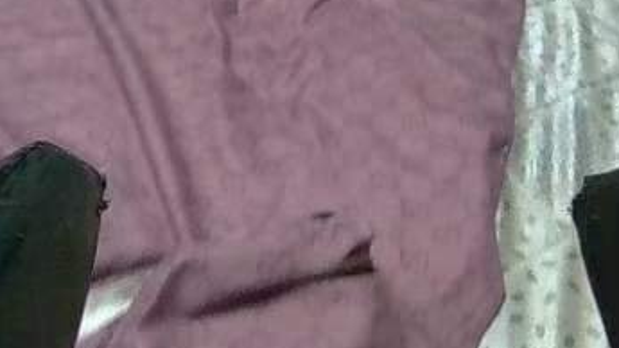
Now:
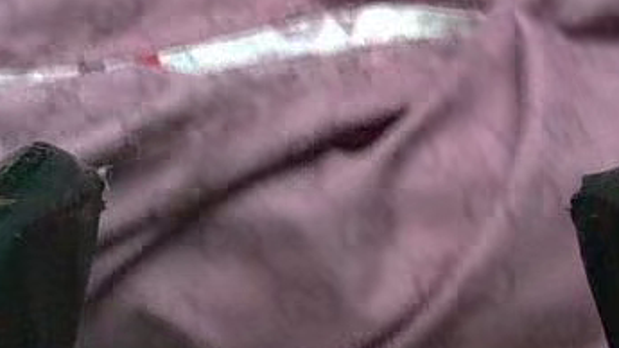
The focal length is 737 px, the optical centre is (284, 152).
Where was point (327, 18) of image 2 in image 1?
hidden
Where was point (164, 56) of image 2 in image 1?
out of view
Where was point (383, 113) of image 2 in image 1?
out of view
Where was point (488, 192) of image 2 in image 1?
out of view
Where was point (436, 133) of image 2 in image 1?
out of view
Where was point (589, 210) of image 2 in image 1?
on the gripper
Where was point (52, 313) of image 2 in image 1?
on the gripper
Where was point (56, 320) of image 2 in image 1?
on the gripper
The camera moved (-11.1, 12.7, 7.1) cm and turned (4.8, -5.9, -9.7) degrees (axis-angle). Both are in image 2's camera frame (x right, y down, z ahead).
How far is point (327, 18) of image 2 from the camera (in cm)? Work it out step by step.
Same point in image 1: hidden, so can't triangulate
Depth ≈ 23.1 cm
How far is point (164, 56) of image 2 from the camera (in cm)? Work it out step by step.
Same point in image 1: out of view, so can't triangulate
Depth ≈ 20.9 cm
